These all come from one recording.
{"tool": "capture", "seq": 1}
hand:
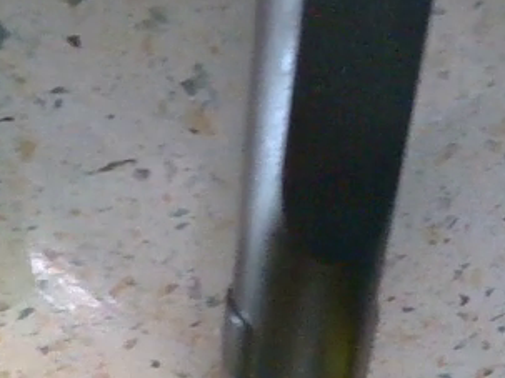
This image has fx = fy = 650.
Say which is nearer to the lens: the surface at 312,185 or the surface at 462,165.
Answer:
surface at 312,185
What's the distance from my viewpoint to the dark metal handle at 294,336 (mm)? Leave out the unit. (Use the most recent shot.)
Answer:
87
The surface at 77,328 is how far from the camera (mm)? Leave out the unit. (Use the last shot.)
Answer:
108
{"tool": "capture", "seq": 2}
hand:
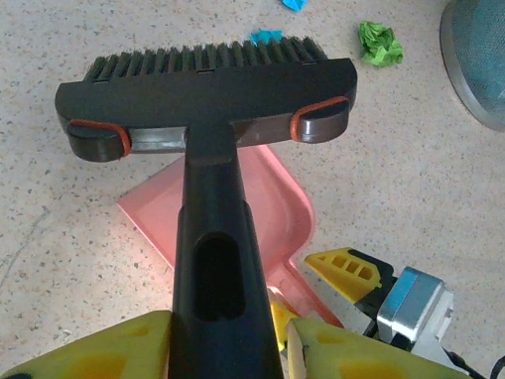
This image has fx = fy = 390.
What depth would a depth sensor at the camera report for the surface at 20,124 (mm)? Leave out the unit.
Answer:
274
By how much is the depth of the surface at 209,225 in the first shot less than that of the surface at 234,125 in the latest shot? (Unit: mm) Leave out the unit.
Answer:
48
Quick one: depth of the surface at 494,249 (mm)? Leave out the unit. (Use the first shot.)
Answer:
120
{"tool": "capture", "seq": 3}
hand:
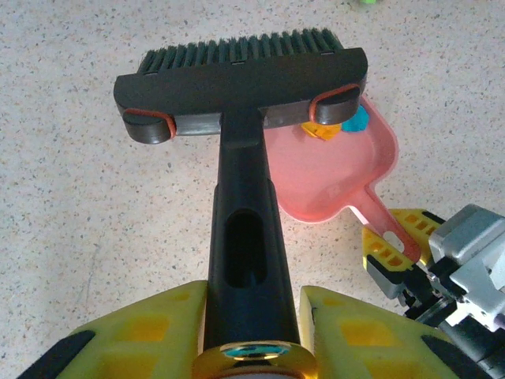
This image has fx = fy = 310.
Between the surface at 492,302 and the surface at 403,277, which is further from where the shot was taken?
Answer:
surface at 403,277
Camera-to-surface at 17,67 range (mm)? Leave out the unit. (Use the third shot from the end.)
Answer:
83
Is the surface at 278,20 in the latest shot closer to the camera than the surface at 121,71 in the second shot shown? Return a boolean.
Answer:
false
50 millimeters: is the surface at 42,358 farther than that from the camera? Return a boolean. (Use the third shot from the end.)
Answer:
true
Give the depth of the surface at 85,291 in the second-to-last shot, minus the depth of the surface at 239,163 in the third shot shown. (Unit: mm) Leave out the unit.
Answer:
157
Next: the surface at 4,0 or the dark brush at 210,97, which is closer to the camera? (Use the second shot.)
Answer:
dark brush at 210,97
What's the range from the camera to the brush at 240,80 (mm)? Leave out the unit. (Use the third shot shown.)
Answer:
158
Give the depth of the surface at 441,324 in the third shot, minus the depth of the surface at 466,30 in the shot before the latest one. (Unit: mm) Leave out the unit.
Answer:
-270
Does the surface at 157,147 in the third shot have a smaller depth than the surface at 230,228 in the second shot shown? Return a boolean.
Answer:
false
